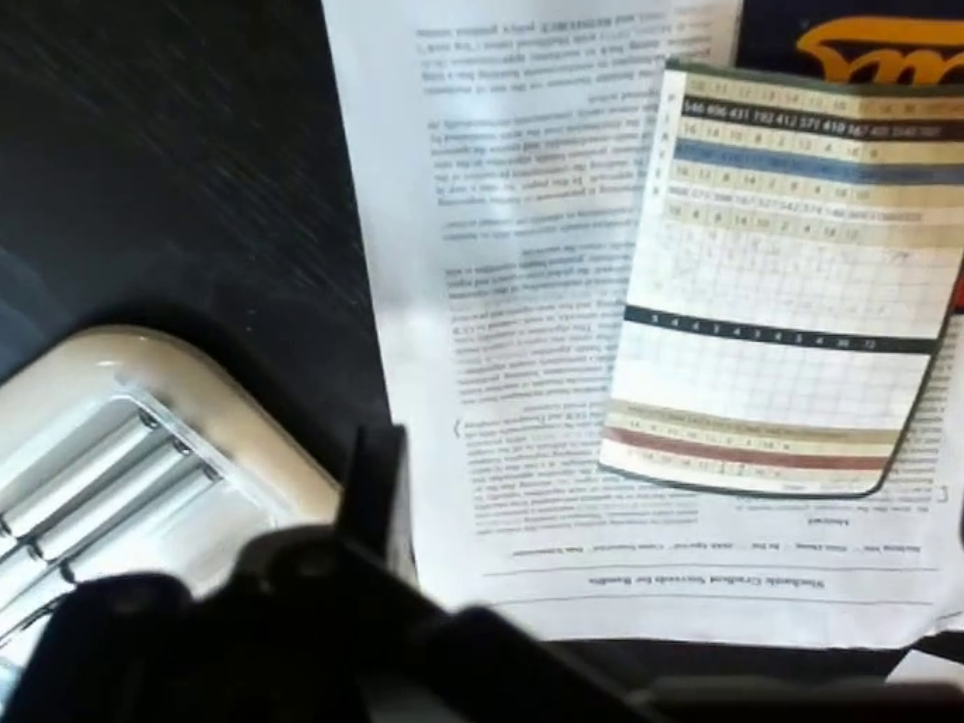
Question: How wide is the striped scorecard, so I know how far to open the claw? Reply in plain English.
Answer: 0.099m

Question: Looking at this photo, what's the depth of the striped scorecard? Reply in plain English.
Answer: It's roughly 0.319m from the lens.

